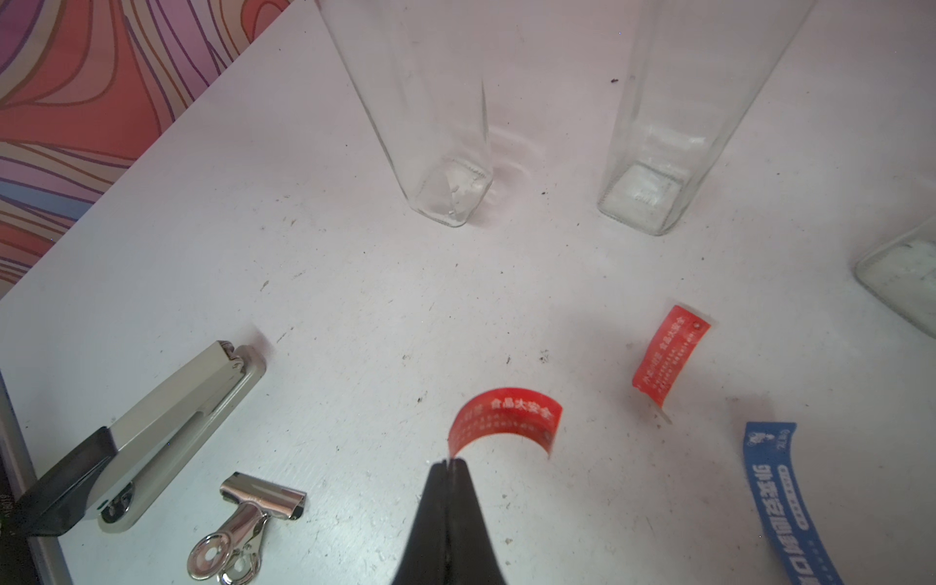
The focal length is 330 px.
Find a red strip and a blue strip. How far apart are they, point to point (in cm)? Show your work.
Red strip: pixel (671, 354), depth ≈ 20.2 cm
Blue strip: pixel (781, 496), depth ≈ 16.6 cm
Gap across the image ≈ 6.8 cm
Depth gap = 20.2 - 16.6 = 3.6 cm
Straight-line distance = √(gap across the image² + depth gap²) = √(6.8² + 3.6²) = 7.7 cm
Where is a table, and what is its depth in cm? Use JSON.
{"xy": [330, 283], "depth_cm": 28.7}
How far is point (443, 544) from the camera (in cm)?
6.5
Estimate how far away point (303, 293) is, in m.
0.289
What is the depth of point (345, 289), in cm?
28.1
